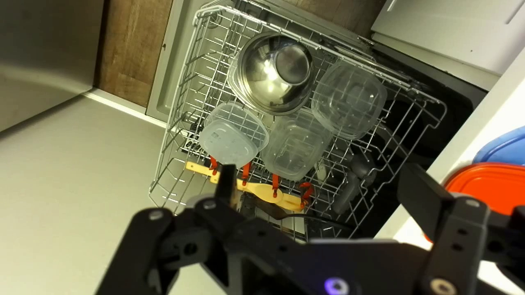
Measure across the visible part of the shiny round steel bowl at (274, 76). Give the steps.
Actual span ~ 17.4 cm
Edge pixels: (237, 63), (312, 85)
Span in the image = sqrt((312 - 237)**2 + (85 - 63)**2) = 78 px
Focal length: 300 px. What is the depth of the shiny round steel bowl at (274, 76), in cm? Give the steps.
Distance from the camera = focal length * actual span / span in the image = 300 * 17.4 / 78 = 66.9 cm
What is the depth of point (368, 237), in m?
0.77
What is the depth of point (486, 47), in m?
0.49
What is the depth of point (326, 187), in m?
0.90
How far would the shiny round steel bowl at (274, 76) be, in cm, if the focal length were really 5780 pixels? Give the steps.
Distance from the camera = focal length * actual span / span in the image = 5780 * 17.4 / 78 = 1289.4 cm
